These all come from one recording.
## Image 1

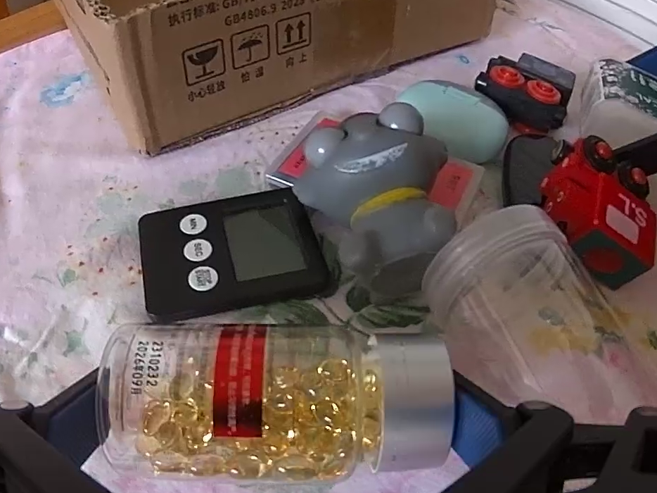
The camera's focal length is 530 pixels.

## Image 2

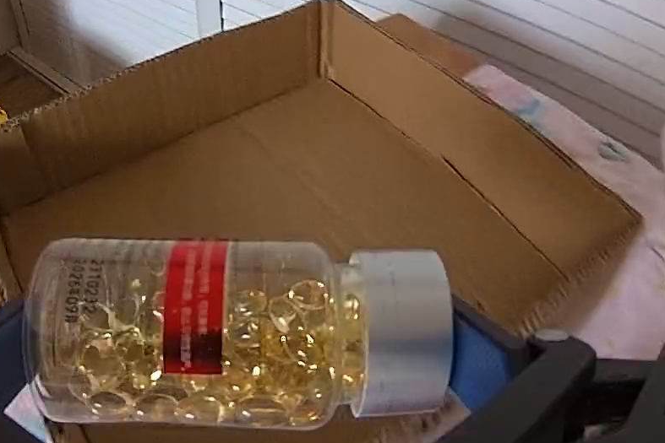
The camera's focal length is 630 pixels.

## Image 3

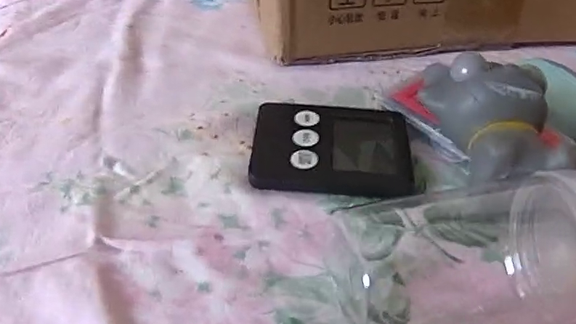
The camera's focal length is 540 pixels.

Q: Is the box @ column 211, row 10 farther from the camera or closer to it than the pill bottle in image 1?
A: farther
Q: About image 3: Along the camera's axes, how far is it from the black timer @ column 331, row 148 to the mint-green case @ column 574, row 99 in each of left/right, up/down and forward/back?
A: right by 131 millimeters, up by 32 millimeters, forward by 9 millimeters
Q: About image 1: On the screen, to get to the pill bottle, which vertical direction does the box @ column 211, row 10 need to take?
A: down
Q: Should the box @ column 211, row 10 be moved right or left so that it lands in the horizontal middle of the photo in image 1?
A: right
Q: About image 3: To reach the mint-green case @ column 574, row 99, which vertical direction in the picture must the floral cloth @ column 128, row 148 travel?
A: up
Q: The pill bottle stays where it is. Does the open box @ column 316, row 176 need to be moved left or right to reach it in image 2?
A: left
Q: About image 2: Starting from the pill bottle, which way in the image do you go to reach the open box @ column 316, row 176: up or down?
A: up
